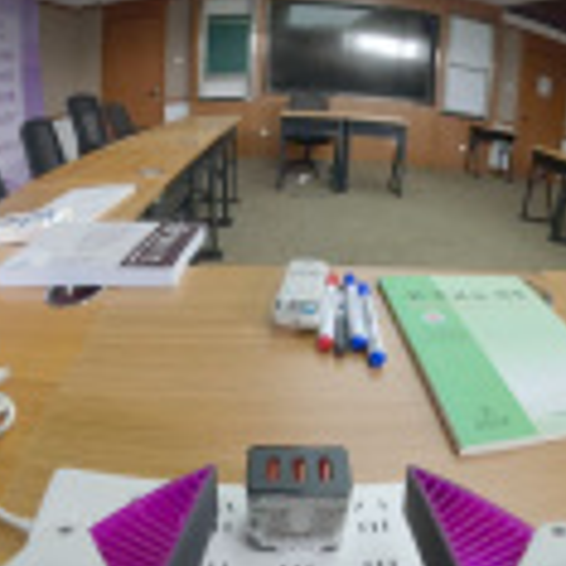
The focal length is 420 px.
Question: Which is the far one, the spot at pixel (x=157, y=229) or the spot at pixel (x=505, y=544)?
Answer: the spot at pixel (x=157, y=229)

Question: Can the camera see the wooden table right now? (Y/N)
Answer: Y

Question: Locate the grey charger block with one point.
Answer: (x=297, y=491)

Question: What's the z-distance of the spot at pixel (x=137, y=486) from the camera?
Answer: 21.3 cm

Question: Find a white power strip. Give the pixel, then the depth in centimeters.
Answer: (x=312, y=563), 17.3 cm

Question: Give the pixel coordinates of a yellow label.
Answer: I can't tell, because I don't see any yellow label.

